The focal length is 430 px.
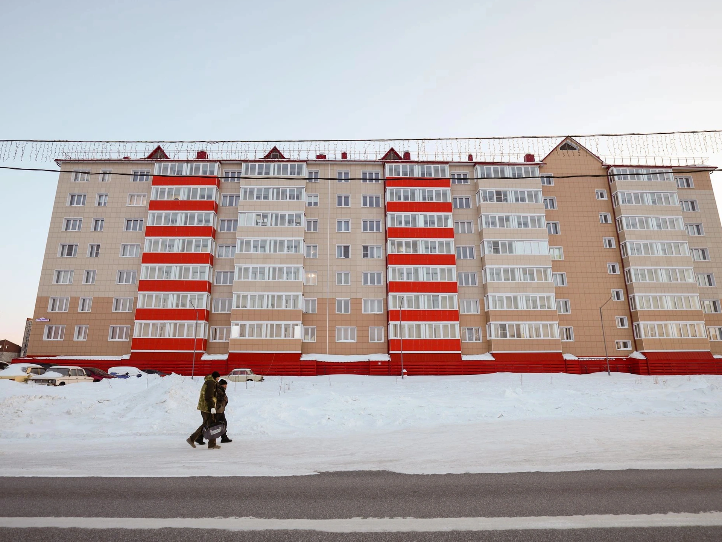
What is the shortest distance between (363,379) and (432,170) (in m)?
23.7

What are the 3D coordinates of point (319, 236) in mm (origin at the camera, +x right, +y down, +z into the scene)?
(-4491, -3726, 45860)

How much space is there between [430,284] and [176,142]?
30.1 meters

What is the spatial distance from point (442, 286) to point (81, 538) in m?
40.1

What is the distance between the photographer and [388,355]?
4194 centimetres

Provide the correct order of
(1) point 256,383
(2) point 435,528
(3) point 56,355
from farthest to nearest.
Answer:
(3) point 56,355, (1) point 256,383, (2) point 435,528

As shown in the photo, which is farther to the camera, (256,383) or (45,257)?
(45,257)

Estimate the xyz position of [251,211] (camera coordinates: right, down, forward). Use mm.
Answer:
(-11490, -6187, 44506)

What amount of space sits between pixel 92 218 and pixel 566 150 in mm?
53273

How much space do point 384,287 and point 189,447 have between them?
33.9 m

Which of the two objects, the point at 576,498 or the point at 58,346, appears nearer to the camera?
the point at 576,498

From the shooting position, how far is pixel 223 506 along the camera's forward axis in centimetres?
625

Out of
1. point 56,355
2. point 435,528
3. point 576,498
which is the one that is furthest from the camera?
point 56,355

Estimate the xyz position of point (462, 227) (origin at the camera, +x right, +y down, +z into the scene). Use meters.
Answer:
(10.97, -4.75, 46.89)

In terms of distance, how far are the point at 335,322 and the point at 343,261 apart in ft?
21.3

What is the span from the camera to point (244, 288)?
139 ft

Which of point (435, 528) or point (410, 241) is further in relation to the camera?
point (410, 241)

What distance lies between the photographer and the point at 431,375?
132ft

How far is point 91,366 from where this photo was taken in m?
39.6

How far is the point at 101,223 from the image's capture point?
45483mm

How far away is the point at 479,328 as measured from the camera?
44.2m

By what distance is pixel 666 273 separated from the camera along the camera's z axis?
1803 inches

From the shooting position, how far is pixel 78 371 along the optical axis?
27.9m
